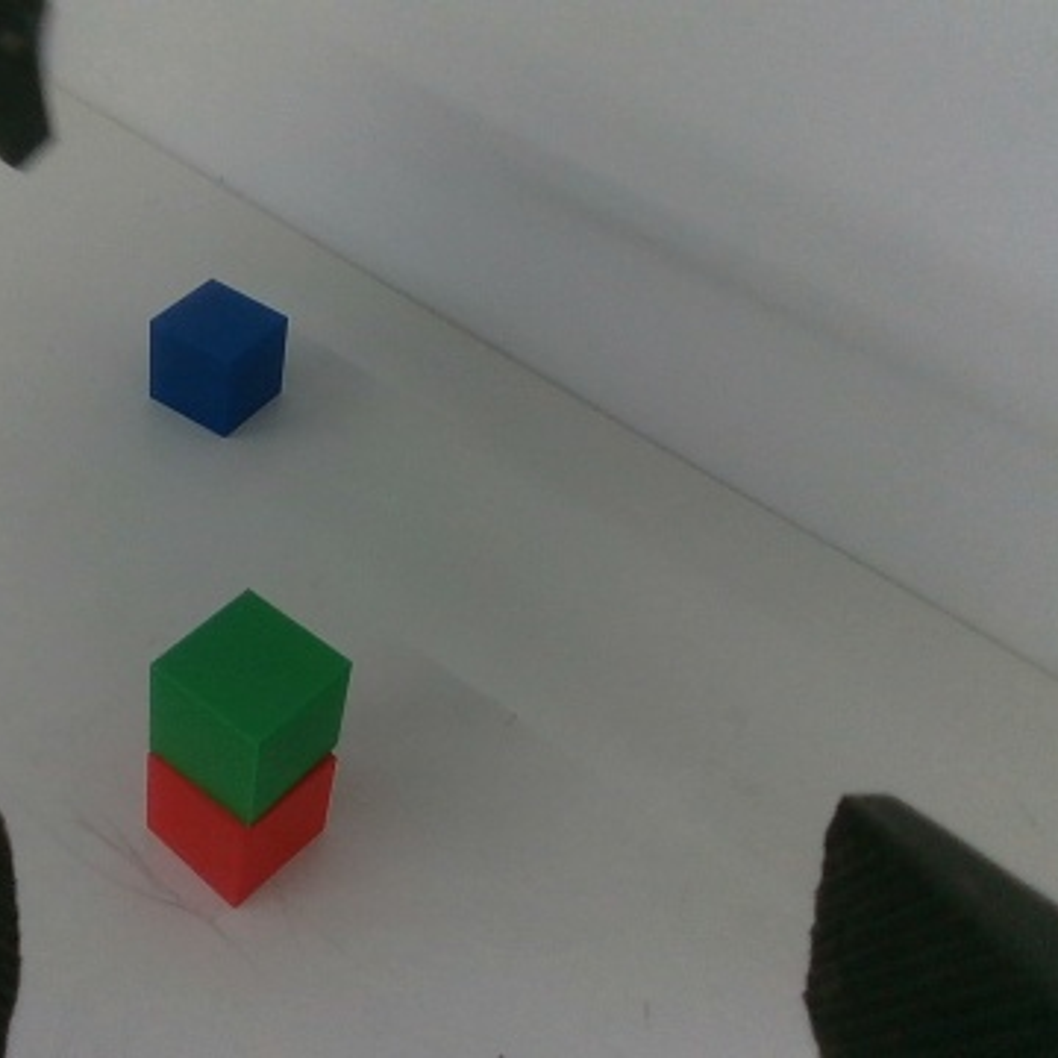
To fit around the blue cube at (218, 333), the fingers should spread 7.9 cm.
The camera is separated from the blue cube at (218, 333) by 68.1 cm.
